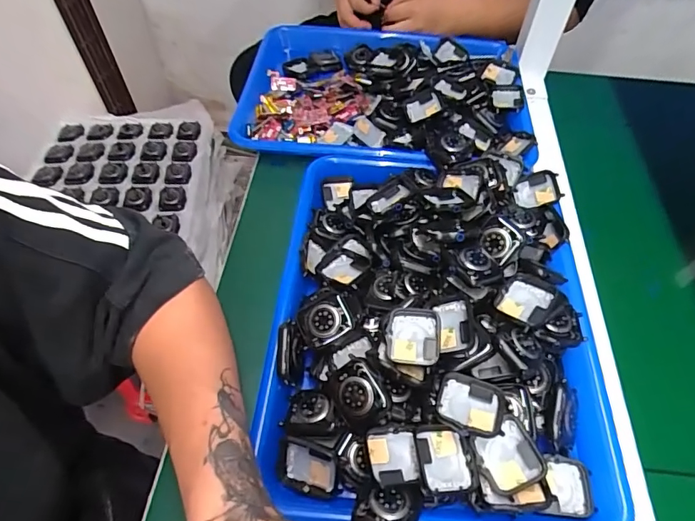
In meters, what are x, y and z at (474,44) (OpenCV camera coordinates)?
(0.169, -0.286, 0.607)

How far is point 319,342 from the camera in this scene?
348 mm

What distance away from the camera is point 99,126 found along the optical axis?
783 millimetres

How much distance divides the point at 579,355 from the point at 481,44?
0.439 m

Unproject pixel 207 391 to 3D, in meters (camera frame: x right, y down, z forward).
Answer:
(-0.083, 0.078, 0.272)

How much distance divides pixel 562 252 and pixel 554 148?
245 mm

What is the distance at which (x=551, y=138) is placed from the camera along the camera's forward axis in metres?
0.587

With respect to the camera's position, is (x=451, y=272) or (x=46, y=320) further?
(x=451, y=272)

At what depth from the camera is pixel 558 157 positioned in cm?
59.8

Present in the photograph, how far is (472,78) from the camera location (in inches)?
21.88

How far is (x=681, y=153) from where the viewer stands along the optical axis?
2.354 feet

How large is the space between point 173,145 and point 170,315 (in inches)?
20.34

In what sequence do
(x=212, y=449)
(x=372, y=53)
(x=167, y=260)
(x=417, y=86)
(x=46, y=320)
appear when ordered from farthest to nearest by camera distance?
(x=372, y=53) → (x=417, y=86) → (x=167, y=260) → (x=46, y=320) → (x=212, y=449)

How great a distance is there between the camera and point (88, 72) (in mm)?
1042

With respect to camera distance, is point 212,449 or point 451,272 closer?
point 212,449

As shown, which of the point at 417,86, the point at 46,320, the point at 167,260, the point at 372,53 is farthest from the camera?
the point at 372,53

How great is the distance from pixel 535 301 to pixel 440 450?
132mm

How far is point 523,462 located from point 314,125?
38.6cm

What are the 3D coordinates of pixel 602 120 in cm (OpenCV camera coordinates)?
(35.8, -19.6, 64.3)

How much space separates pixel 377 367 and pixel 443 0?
633 millimetres

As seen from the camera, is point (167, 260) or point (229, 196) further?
point (229, 196)

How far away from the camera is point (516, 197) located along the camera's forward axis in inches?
17.89

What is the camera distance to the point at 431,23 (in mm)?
749
